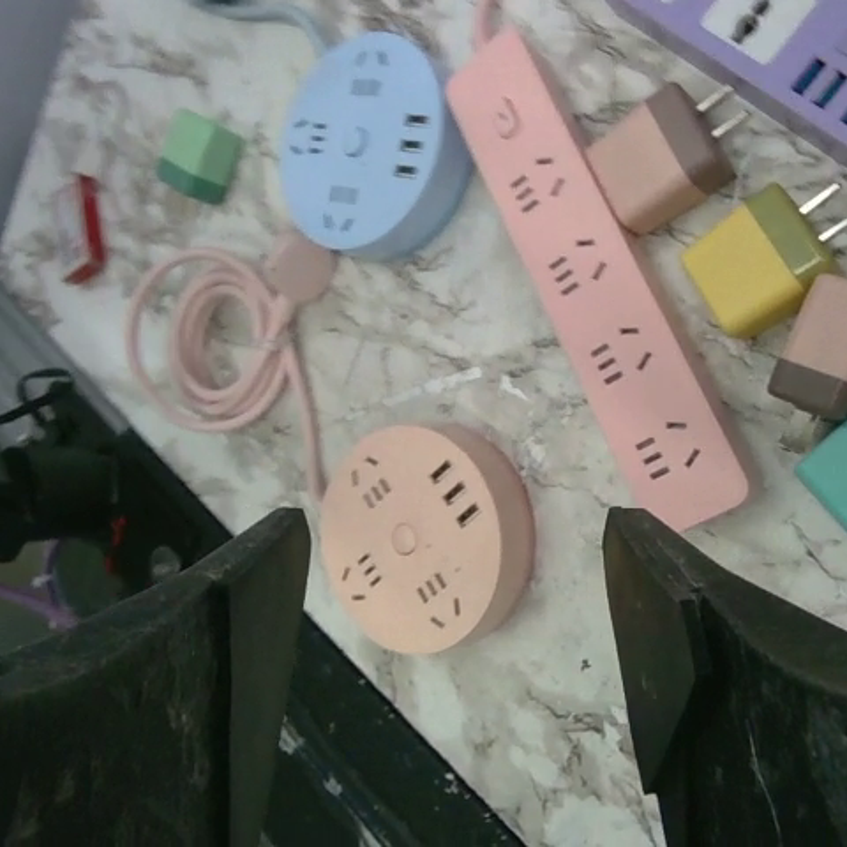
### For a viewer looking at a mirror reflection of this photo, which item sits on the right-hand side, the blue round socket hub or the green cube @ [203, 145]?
the green cube

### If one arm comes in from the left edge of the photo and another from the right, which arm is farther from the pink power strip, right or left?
left

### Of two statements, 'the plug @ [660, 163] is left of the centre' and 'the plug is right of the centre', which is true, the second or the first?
the second

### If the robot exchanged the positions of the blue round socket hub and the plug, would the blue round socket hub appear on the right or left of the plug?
right

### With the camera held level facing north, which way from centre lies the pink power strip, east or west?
east

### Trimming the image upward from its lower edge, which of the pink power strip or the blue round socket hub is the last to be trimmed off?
the blue round socket hub

